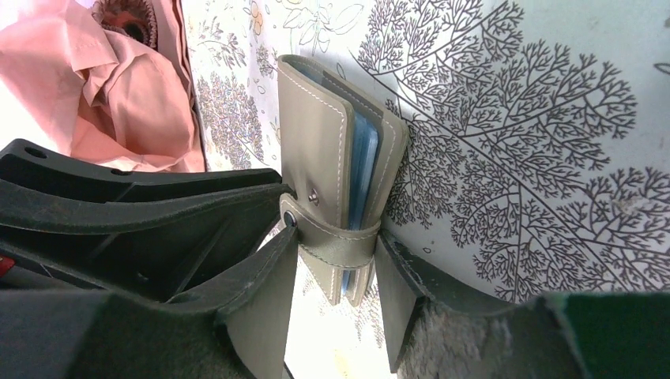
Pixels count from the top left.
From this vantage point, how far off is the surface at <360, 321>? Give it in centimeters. 18.9 cm
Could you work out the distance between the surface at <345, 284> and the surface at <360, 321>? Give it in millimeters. 34 mm
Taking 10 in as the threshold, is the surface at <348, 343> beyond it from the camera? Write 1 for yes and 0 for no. 0
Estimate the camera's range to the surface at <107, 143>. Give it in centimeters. 36.2 cm
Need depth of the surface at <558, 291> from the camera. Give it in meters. 0.093 m
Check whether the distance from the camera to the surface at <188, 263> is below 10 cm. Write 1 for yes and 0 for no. 0
